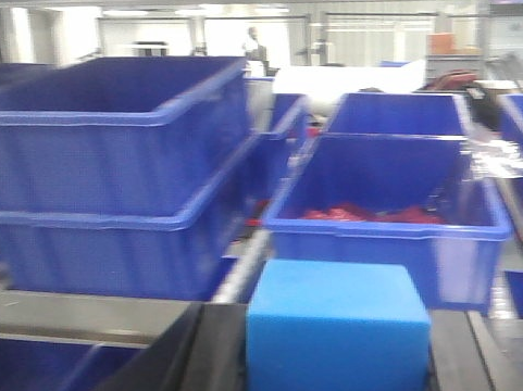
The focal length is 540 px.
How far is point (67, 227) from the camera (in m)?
0.801
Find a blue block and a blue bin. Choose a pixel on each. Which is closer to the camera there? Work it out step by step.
Blue block: at (337, 330), depth ≈ 9.7 cm
Blue bin: at (117, 135), depth ≈ 72.9 cm
Comparison: 9.7 < 72.9
Closer to the camera: blue block
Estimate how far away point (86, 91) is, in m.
1.032
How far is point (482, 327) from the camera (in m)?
0.108
